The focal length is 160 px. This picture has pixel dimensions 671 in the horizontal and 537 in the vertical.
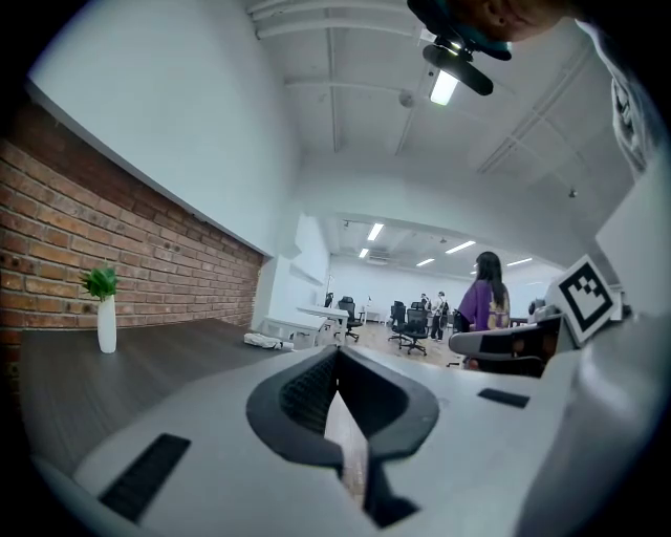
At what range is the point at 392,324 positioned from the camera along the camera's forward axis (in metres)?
4.31

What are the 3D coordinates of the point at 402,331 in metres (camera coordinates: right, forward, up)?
(1.724, 3.756, -1.632)

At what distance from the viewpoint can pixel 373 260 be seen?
5243 mm

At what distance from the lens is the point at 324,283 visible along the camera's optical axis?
17.767ft

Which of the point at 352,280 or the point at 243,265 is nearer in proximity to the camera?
the point at 243,265

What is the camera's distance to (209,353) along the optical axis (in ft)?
1.79

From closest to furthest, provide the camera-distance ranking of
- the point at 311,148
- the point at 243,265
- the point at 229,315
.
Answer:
the point at 229,315
the point at 243,265
the point at 311,148

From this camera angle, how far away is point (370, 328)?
5298mm

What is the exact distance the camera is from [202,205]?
0.72 meters

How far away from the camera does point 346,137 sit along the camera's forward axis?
78.70 inches

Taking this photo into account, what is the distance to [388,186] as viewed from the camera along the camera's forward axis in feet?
6.71

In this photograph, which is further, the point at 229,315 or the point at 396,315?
the point at 396,315

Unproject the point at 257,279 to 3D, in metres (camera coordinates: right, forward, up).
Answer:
(-0.923, 1.753, -0.123)

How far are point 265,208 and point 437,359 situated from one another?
418.0 cm

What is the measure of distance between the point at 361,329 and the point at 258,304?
173.52 inches

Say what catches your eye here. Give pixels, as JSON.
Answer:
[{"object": "red brick wall", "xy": [158, 253]}]

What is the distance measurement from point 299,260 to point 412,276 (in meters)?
4.17

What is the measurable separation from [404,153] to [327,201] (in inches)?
62.31
